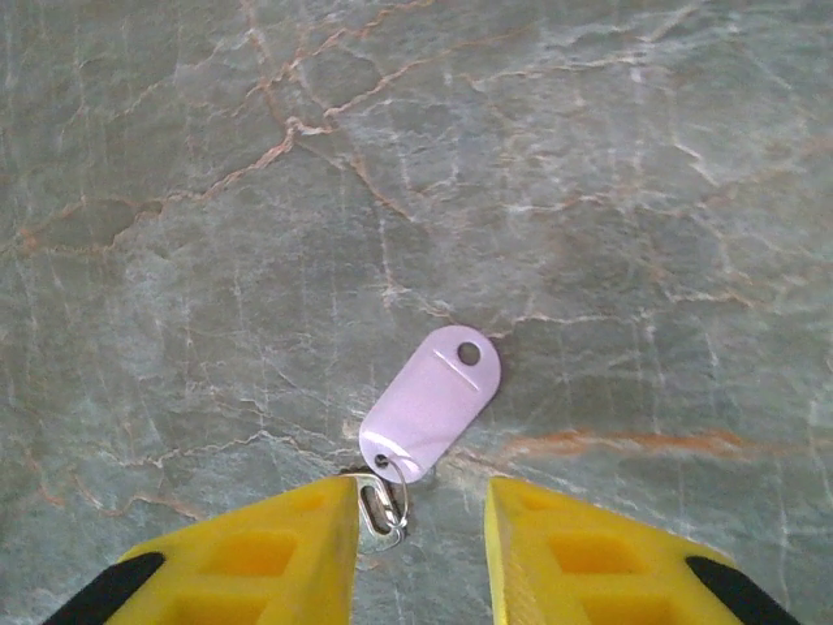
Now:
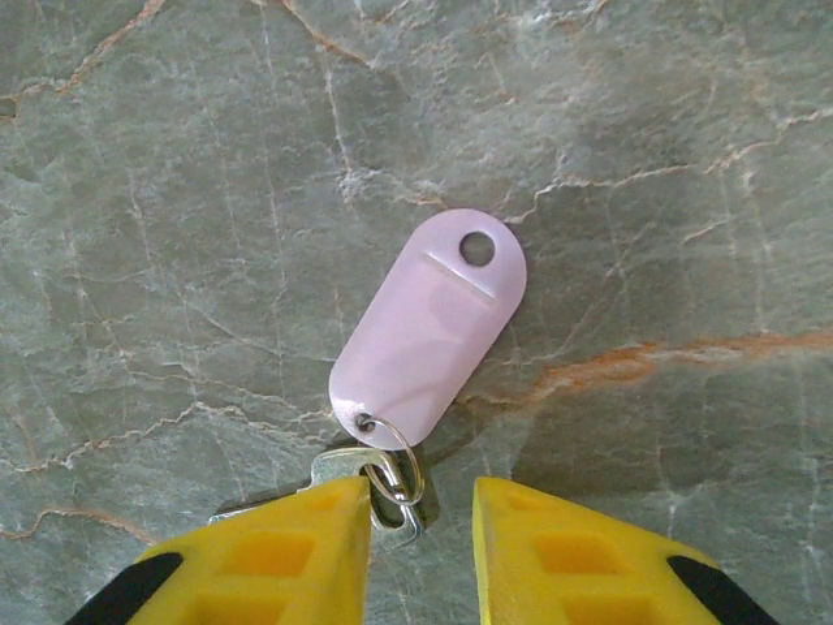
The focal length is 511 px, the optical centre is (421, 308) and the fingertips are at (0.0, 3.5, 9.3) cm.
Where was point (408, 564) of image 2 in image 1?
[403, 569]
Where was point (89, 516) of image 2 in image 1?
[168, 505]
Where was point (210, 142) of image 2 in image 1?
[295, 252]
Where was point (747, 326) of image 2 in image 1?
[647, 428]
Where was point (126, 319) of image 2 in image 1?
[219, 364]
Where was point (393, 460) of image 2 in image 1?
[385, 486]
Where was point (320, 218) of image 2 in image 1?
[367, 315]
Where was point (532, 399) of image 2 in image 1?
[501, 459]
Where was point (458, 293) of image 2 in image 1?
[454, 380]
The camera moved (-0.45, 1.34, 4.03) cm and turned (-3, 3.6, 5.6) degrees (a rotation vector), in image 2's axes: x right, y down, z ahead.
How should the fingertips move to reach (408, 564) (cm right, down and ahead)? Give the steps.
In image 1: (403, 569)
Lens distortion: small
Without the rotation = (403, 569) rotated by (3, -3.6, -5.6) degrees = (395, 539)
Shift in y = 539 - 564 = -25 px
Pixels from centre = 539 - 308 = 231 px
Depth = (focal length · move down - pixels from centre · move ahead) / shift = (511 · 1.34 - 231 · 4.03) / (-25) = (684.74 - 930.93) / (-25) = -246.19 / (-25) = 9.8 cm
Right of the camera = (x - centre x) · depth / focal length = (408 - 421) · 9.8 / 511 = -0.2 cm
Down from the camera = (y - centre y) · depth / focal length = (564 - 308) · 9.8 / 511 = 4.9 cm
Offset = (right, down, depth) - fingertips = (-0.2, 4.9, 9.8) - (0.0, 3.5, 9.3) = (-0.2, 1.4, 0.5) cm
Between the fingers? maybe
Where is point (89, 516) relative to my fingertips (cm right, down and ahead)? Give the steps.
In image 1: (168, 505)
Lens distortion: small
Without the rotation = (168, 505) rotated by (3, -3.6, -5.6) degrees = (152, 506)
Shift in x = 152 - 89 = 63 px
Pixels from centre = 152 - 421 = -269 px
Depth = (focal length · move right - pixels from centre · move ahead) / shift = (511 · (-0.45) - (-269) · 4.03) / 63 = (-229.95 - (-1084.07)) / 63 = 854.12 / 63 = 13.6 cm
Right of the camera ≈ -9.0 cm
Down from the camera ≈ 5.6 cm
Offset = (right, down, depth) - fingertips = (-9.0, 5.6, 13.6) - (0.0, 3.5, 9.3) = (-9.0, 2.1, 4.3) cm
Between the fingers? no
